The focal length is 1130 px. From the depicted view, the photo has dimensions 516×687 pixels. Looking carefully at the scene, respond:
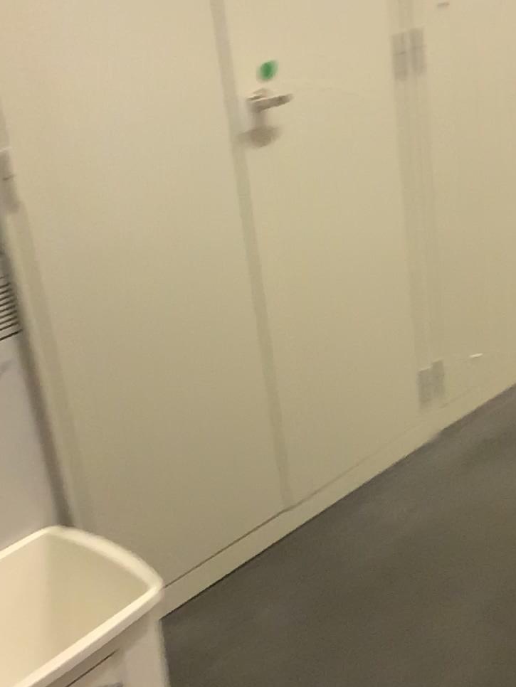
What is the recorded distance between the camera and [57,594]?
2050 mm

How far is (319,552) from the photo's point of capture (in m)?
2.40

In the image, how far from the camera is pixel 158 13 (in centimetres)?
194

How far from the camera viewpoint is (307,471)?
2.50 meters

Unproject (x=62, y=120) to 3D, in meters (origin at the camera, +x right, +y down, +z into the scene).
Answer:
(-0.32, -0.37, 1.87)

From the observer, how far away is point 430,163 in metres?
2.54

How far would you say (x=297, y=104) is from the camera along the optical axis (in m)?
2.21

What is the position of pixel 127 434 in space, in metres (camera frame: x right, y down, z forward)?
(-0.24, 0.17, 2.13)

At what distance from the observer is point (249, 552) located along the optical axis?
7.88ft

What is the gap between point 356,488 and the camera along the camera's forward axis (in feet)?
8.49

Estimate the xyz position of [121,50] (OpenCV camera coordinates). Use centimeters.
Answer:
(-23, -50, 191)

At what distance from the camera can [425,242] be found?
2596 mm
